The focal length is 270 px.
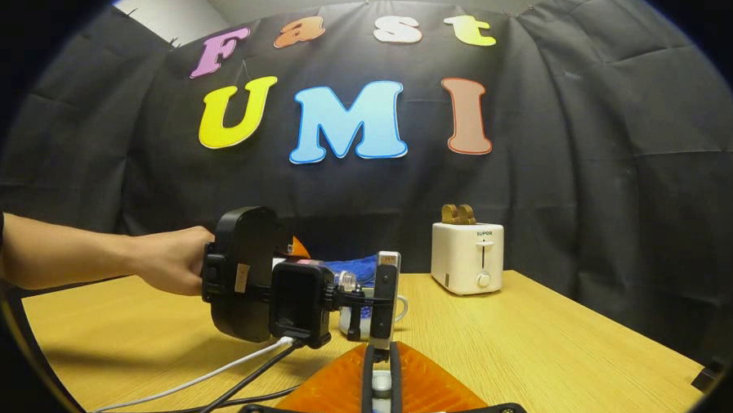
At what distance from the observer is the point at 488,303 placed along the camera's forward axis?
1.395 ft

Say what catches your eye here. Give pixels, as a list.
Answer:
- teapot lid (382, 383)

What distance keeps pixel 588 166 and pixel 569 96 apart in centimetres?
29.5

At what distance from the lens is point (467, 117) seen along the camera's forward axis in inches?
29.20

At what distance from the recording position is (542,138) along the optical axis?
2.203 feet

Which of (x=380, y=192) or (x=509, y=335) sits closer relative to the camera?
(x=509, y=335)

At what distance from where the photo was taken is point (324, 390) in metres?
0.08

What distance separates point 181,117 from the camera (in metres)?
0.82

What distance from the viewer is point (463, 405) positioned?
0.217ft

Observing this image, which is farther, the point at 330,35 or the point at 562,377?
the point at 330,35

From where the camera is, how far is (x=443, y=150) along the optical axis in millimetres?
738

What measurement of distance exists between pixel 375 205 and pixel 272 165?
0.35m

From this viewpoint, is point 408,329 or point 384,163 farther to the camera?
point 384,163

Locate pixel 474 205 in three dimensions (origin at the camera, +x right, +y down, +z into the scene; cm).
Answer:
(31.7, -0.8, 72.4)

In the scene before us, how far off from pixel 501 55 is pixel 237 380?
1226 millimetres

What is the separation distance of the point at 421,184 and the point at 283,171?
16.28 inches

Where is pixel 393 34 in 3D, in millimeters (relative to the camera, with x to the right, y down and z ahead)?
(91, -757, 802)

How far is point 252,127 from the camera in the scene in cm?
78.7
